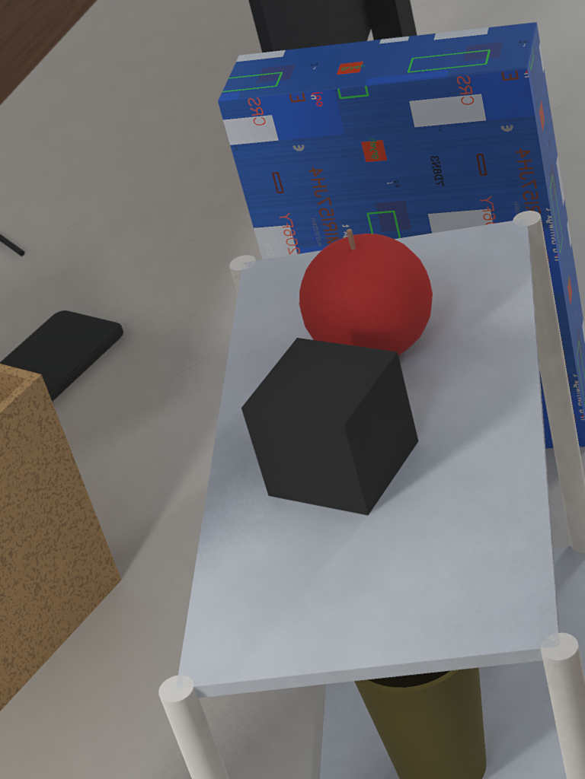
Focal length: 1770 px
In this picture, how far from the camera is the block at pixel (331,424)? Seen from the camera, the block at pixel (331,424) lies at a depth of 742 mm.
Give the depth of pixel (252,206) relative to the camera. Pixel (252,206) sits 1078 mm from the camera.
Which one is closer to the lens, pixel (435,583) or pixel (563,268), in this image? When pixel (435,583) and pixel (563,268) are compared by distance to the camera, the closer is pixel (435,583).
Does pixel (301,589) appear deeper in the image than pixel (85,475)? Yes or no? No
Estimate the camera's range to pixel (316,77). The distance between the camera and pixel (316,77) comes out to 1030 mm.
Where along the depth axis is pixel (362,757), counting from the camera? Seen from the camera, pixel (362,757) lies at a depth of 971 mm.
